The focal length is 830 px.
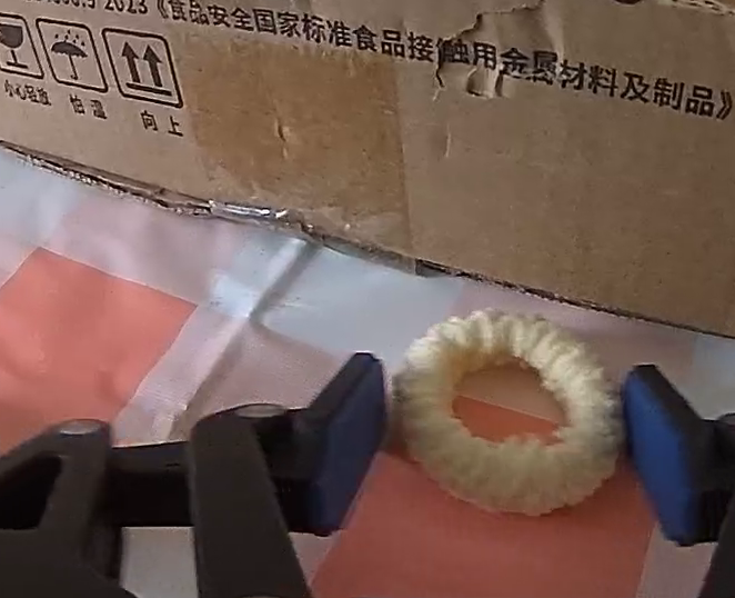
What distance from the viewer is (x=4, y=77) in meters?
0.21

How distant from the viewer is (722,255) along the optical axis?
5.77 inches

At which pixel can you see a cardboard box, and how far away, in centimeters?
(535, 138), 14.6 centimeters

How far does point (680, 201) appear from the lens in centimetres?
14.2

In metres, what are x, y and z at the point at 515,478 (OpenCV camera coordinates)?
(0.025, 0.032, 0.142)

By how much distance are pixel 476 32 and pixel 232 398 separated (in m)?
0.09

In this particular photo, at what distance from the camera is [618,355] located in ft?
0.56

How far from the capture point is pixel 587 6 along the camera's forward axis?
123mm

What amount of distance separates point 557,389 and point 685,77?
6.4 cm

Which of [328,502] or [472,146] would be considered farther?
[472,146]

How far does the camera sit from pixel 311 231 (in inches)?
7.76

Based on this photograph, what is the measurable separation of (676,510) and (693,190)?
0.203 ft

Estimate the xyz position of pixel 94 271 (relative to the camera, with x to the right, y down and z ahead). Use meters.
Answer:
(-0.069, -0.005, 0.202)

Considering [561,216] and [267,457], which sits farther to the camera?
[561,216]

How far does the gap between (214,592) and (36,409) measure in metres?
0.12

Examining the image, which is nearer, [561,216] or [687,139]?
[687,139]

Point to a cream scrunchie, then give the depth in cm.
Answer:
(507,410), 15.9 cm

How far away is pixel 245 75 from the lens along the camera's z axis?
0.17m

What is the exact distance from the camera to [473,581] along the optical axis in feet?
0.47
